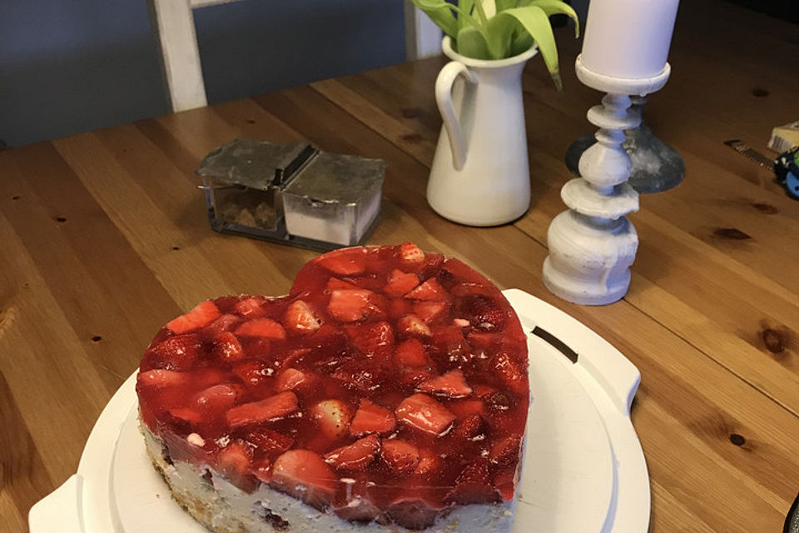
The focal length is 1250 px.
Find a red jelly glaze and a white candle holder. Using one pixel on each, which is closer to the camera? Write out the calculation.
Red jelly glaze: pixel (353, 380), depth ~ 81.1 cm
White candle holder: pixel (598, 201), depth ~ 95.9 cm
Comparison: 81.1 < 95.9
Closer to the camera: red jelly glaze
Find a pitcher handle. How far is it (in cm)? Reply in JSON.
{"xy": [450, 109], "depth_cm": 99.8}
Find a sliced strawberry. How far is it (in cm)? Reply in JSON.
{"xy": [262, 410], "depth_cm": 78.7}
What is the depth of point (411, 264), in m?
0.90
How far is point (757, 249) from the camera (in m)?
1.05
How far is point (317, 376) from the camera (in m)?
0.81
